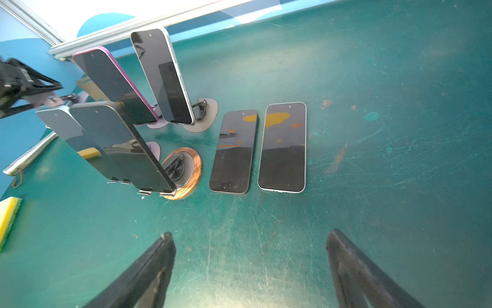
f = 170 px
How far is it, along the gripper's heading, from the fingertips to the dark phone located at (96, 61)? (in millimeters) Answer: 245
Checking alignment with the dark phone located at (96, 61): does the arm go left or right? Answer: left
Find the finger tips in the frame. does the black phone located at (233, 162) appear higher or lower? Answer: Higher
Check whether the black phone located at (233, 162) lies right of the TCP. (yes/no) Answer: No
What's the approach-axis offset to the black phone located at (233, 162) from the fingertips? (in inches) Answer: 7.5
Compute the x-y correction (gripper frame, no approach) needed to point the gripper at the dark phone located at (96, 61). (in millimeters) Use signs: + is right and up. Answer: [-242, 69]
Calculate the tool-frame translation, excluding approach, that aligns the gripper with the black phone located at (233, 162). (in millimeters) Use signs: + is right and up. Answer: [-22, -76]
